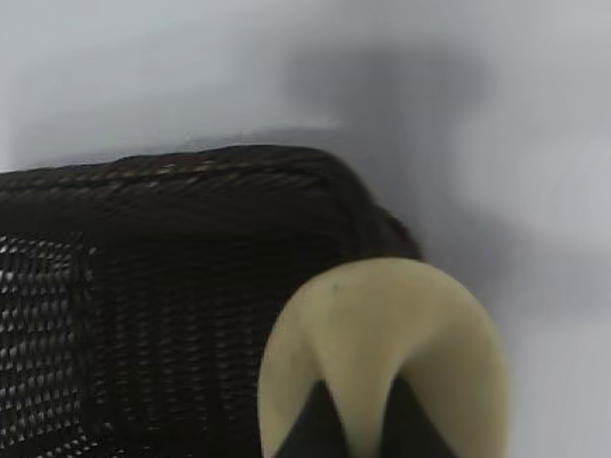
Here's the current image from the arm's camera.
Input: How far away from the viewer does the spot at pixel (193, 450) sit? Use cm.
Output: Approximately 38.4 centimetres.
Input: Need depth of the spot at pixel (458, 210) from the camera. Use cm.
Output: Approximately 30.9 centimetres.
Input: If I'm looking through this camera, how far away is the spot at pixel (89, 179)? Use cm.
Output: Approximately 30.0 centimetres.
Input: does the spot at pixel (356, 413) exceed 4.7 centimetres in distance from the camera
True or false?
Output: True.
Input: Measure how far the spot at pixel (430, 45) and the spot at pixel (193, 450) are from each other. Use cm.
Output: Approximately 23.8 centimetres.
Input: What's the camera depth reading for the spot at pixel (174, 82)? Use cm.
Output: Approximately 40.5 centimetres.
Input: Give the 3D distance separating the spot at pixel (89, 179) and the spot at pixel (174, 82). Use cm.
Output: Approximately 12.2 centimetres.
